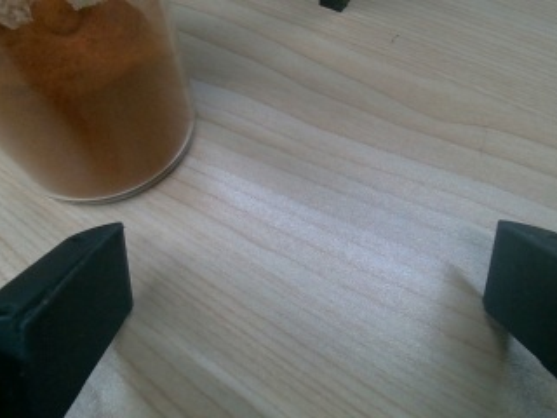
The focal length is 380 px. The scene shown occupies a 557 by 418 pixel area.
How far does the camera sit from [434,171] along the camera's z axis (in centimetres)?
12.8

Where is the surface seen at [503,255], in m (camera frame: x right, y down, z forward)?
(0.049, 0.010, 0.082)

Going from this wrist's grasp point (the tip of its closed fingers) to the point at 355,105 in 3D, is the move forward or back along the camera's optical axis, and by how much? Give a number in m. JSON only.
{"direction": "forward", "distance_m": 0.030}

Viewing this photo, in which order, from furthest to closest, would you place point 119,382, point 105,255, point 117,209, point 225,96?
point 225,96
point 117,209
point 119,382
point 105,255

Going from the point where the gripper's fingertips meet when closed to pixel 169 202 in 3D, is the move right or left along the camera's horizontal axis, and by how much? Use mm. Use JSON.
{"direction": "left", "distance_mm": 41}

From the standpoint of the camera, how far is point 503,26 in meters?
0.165

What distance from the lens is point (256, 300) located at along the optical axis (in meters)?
0.107

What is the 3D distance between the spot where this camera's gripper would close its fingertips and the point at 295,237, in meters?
0.004

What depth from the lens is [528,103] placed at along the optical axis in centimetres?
14.4

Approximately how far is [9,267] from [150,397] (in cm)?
5.9

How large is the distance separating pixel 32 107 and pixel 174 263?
5.4cm

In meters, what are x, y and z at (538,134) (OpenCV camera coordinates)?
(0.093, -0.026, 0.137)

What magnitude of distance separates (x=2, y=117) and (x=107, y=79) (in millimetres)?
27

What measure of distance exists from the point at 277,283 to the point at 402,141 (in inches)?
2.67

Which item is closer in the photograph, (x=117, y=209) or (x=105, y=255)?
(x=105, y=255)

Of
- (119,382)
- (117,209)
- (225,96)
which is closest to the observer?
(119,382)

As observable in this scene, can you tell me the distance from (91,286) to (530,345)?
0.087m

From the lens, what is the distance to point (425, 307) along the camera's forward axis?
4.18 inches

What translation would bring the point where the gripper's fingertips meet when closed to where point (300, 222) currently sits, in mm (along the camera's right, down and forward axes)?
(1, -2, 6)

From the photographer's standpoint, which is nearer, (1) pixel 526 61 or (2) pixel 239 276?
(2) pixel 239 276

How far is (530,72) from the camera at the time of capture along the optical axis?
0.152 meters

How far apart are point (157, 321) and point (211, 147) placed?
6.1 centimetres

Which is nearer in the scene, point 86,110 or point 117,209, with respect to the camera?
point 86,110

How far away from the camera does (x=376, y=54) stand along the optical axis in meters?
0.156

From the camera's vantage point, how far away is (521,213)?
121mm

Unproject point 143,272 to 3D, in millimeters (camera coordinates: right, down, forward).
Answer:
(-40, 19, 110)

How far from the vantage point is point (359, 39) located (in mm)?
160
